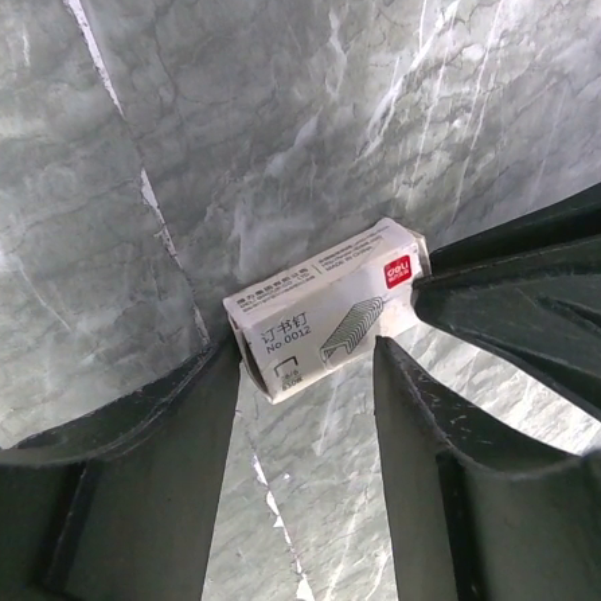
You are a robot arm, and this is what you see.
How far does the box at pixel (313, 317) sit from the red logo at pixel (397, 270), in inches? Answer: 1.1 inches
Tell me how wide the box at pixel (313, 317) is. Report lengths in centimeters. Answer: 3.1 centimeters
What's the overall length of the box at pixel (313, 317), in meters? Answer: 0.058 meters
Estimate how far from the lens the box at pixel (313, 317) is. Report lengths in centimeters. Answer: 14.0 centimeters
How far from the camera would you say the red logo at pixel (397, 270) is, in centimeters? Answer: 14.6 centimeters
